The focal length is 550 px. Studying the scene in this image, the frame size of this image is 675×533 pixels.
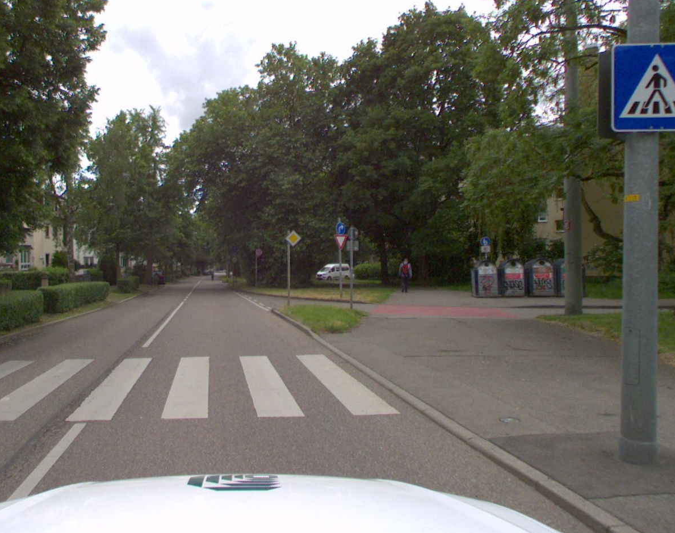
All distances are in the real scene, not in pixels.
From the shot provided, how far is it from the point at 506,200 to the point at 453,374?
9682mm

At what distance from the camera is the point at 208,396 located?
6551 mm

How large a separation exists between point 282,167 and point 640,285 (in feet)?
74.9

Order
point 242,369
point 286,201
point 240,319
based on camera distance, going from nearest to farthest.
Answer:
point 242,369 < point 240,319 < point 286,201

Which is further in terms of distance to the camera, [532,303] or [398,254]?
[398,254]

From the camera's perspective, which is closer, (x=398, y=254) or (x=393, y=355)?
(x=393, y=355)

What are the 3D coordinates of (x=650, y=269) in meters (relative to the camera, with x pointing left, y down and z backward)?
(-13.53, 0.13, -28.24)

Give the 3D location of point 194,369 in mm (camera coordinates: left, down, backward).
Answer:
(2215, 1550, -8103)

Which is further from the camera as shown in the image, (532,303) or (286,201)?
(286,201)

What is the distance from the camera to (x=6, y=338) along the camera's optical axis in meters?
11.4

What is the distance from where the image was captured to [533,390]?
22.7 feet

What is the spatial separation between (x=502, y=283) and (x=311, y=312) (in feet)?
43.8

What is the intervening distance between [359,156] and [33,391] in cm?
3140

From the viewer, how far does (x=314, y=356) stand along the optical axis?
31.9 feet

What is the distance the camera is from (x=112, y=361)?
28.5ft

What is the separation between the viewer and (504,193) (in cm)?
1530

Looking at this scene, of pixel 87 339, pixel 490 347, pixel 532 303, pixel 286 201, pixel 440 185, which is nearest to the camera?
pixel 490 347

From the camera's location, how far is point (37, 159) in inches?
430

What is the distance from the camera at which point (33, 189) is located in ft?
46.6

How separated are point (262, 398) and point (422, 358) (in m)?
3.51

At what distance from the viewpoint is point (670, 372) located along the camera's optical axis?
27.2 feet

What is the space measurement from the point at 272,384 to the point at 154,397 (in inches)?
65.1

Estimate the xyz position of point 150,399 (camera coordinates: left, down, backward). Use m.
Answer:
(2.24, 1.56, -6.21)
